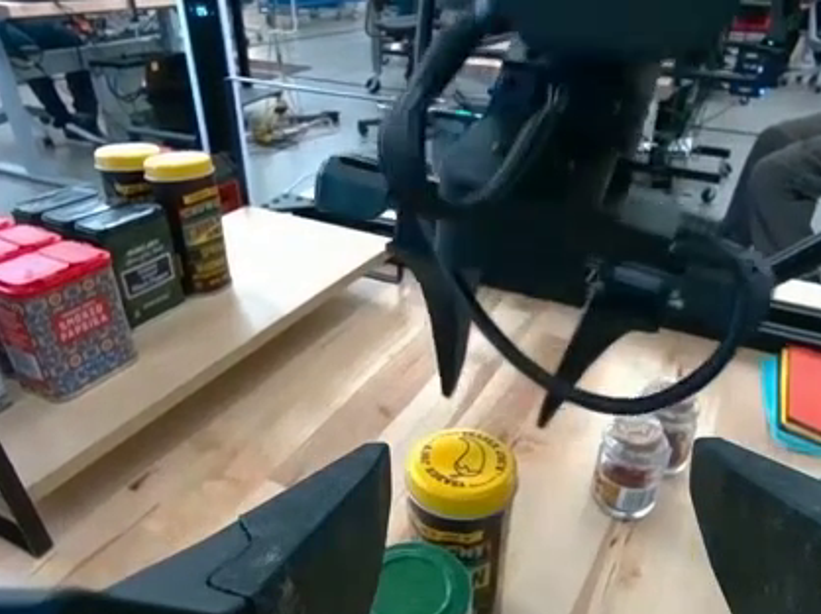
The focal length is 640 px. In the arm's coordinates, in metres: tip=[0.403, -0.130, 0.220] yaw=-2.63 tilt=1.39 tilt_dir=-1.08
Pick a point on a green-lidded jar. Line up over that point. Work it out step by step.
Green-lidded jar: pixel (415, 613)
Spot straight below the gripper: below the picture
Gap right in the picture: about -0.023 m
Gap up in the picture: about 0.059 m
Picture right, in the arm's axes = (cos(yaw), sin(yaw)) = (cos(-2.63), sin(-2.63)) = (-0.872, -0.490)
Picture up, in the arm's axes = (-sin(yaw), cos(yaw)) = (0.490, -0.872)
Move = gap right * picture right + gap up * picture up = -0.023 * (-0.872, -0.490) + 0.059 * (0.490, -0.872) = (0.049, -0.040) m
Goal = tip + move = (0.403, -0.130) + (0.049, -0.040) = (0.452, -0.170) m
Length of the move = sqrt(0.049^2 + (-0.040)^2) = 0.063 m
Already lined up (within 0.02 m)? 0.063 >= 0.02, so no
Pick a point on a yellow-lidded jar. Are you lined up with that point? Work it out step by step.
Yellow-lidded jar: pixel (458, 491)
Spot straight below the gripper: below the picture
Gap right in the picture: about -0.010 m
Gap up in the picture: about 0.118 m
Picture right, in the arm's axes = (cos(yaw), sin(yaw)) = (cos(-2.63), sin(-2.63)) = (-0.872, -0.490)
Picture up, in the arm's axes = (-sin(yaw), cos(yaw)) = (0.490, -0.872)
Move = gap right * picture right + gap up * picture up = -0.010 * (-0.872, -0.490) + 0.118 * (0.490, -0.872) = (0.067, -0.098) m
Goal = tip + move = (0.403, -0.130) + (0.067, -0.098) = (0.470, -0.228) m
Length of the move = sqrt(0.067^2 + (-0.098)^2) = 0.119 m
Lined up (within 0.02 m)? 0.119 >= 0.02, so no
